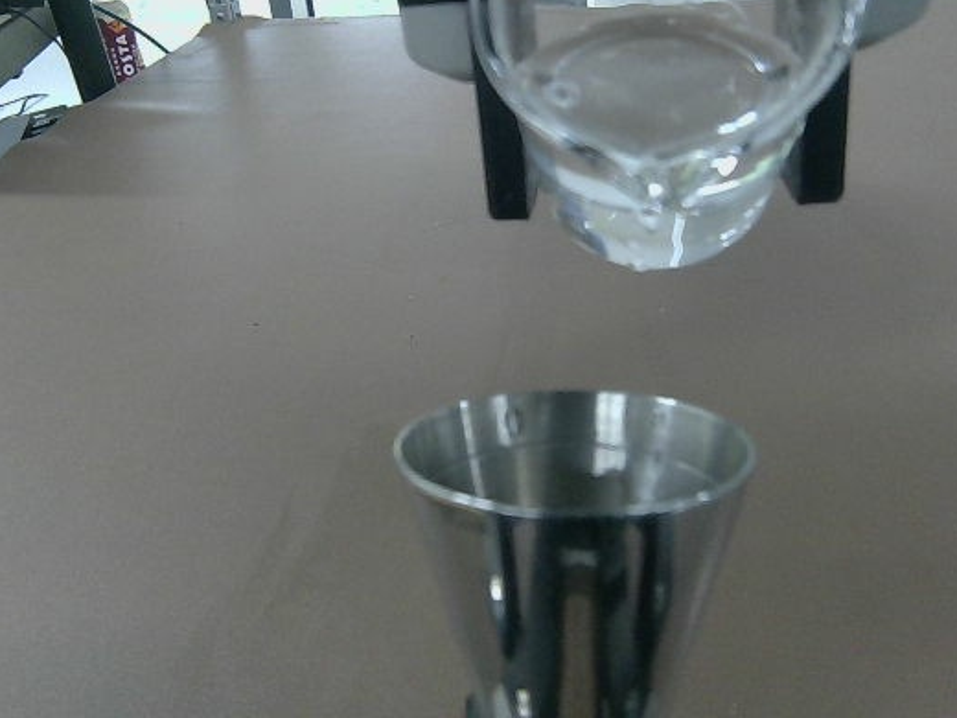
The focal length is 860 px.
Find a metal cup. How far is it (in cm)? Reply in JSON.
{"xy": [573, 580], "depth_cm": 13.7}
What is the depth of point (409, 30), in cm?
13.7
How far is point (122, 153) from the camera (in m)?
0.772
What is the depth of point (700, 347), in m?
0.452
